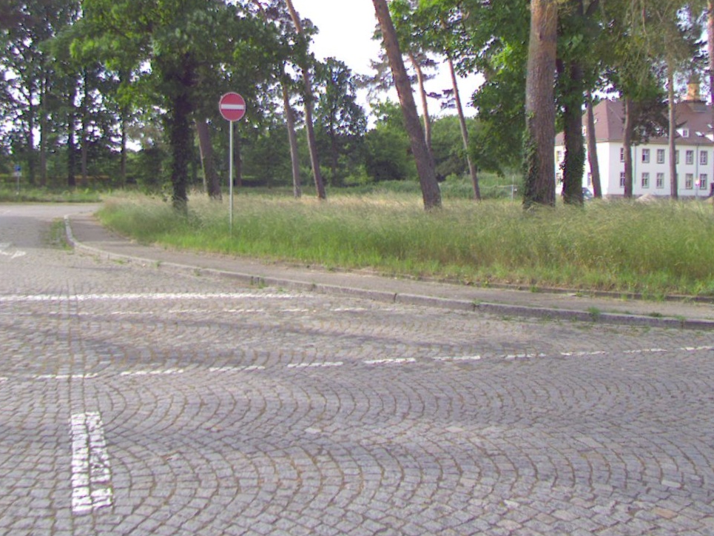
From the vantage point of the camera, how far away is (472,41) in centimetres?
2313

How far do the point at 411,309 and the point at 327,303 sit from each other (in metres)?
1.14

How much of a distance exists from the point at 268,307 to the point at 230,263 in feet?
14.2

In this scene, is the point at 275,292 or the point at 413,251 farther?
the point at 413,251

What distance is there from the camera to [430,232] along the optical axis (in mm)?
12712

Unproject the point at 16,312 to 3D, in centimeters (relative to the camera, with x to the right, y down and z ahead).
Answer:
(-393, 51, 821)

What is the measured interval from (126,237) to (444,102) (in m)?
46.4

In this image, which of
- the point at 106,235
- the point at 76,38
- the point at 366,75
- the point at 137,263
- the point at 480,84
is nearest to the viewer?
the point at 137,263

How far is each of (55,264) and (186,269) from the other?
259 cm

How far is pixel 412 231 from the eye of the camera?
1268 centimetres

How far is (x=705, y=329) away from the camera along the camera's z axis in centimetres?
924

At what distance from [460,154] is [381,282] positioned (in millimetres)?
13918

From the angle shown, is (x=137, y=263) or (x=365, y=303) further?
(x=137, y=263)

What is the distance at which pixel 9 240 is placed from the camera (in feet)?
61.5

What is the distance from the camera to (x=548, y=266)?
1178 centimetres

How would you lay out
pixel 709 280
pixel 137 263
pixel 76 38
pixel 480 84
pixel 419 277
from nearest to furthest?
pixel 709 280
pixel 419 277
pixel 137 263
pixel 76 38
pixel 480 84

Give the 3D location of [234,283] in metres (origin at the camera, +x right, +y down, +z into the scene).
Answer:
(-2.08, 0.25, 12.35)

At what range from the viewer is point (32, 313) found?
322 inches

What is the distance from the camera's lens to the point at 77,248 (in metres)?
17.5

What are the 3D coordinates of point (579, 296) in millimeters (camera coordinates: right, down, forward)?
(3130, 366, 10954)

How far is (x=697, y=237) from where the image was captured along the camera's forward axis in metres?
11.7

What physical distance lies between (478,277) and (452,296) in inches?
51.9

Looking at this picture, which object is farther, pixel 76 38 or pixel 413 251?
pixel 76 38
